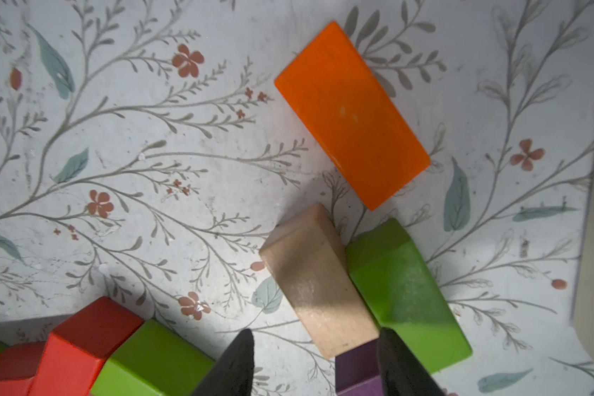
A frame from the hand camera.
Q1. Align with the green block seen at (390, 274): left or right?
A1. Hmm, right.

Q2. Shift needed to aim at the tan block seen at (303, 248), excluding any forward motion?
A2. You'd go 0.8 centimeters left and 2.8 centimeters up.

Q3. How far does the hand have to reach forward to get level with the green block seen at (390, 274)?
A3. Estimated 1.7 centimeters.

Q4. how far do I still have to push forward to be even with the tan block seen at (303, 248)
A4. About 2.2 centimeters, forward only.

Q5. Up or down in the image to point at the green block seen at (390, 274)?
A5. Looks like up.

